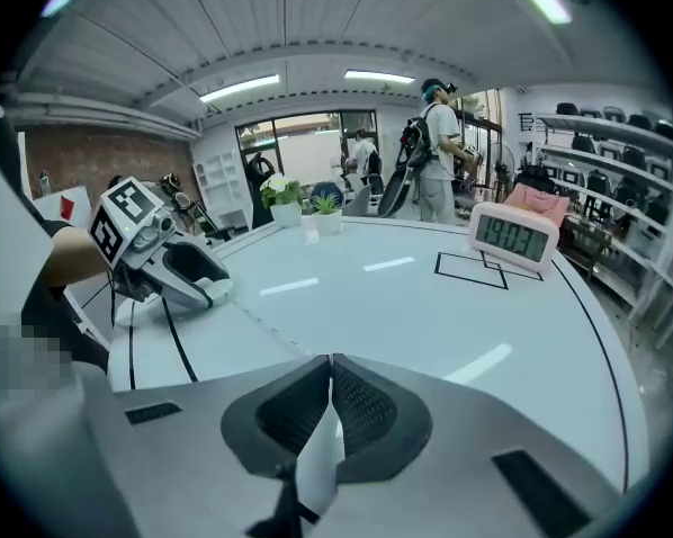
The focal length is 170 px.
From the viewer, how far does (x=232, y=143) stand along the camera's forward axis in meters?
2.837

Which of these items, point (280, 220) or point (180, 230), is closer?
point (180, 230)

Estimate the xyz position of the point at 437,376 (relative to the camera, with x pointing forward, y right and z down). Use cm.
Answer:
(10.1, 7.4, 7.8)

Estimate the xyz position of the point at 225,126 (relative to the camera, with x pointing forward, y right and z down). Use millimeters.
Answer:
(2619, -2361, -3099)

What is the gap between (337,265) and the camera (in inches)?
10.05

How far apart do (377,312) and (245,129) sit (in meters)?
4.727

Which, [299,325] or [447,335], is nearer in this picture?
[447,335]

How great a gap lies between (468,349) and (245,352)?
194mm

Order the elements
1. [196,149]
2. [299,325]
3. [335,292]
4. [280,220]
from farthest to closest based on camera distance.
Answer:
[196,149]
[280,220]
[335,292]
[299,325]

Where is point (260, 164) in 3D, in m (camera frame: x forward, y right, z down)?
(0.872, -0.449, -0.625)

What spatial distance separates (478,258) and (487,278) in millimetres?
57

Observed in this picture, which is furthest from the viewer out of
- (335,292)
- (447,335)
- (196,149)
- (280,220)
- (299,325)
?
(196,149)

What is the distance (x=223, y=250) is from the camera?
1.310ft

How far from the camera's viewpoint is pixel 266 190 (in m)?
0.416

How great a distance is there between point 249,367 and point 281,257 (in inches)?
8.46

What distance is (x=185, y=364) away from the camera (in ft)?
0.393

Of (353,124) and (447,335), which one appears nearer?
(447,335)

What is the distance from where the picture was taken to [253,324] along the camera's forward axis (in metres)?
0.165

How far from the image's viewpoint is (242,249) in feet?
1.240

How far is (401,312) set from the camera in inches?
6.33

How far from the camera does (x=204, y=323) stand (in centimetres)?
16.9

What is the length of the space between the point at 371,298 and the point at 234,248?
1.257 feet

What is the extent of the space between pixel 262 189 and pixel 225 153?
13.219 feet
